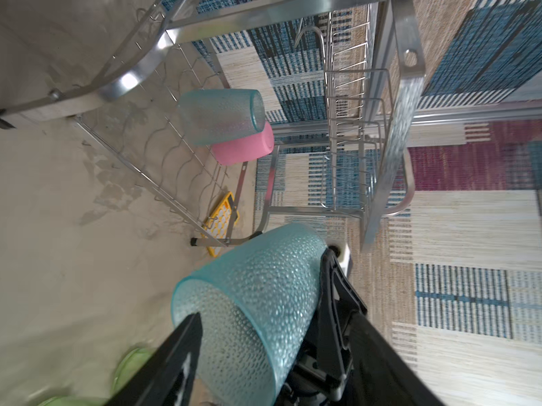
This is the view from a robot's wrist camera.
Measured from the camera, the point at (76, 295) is 26.5 cm away.
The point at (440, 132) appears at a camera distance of 68.6 cm.
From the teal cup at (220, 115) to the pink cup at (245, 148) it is 9.6 cm.
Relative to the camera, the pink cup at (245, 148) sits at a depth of 41.7 cm.
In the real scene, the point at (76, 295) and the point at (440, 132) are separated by 90.7 cm, point to point.
